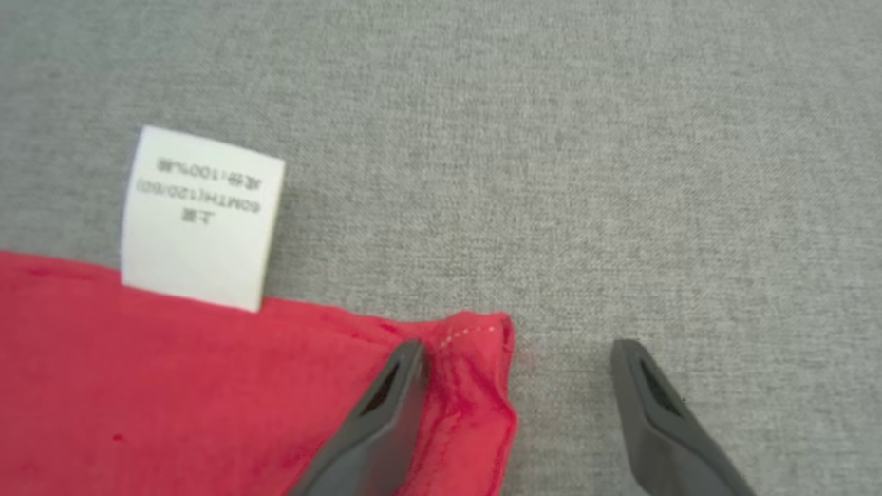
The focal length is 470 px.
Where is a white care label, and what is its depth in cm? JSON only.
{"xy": [202, 197], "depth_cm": 9.3}
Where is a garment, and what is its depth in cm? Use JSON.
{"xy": [118, 413], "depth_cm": 9.0}
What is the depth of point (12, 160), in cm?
10.9
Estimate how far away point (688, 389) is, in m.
0.105
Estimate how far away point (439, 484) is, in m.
0.090
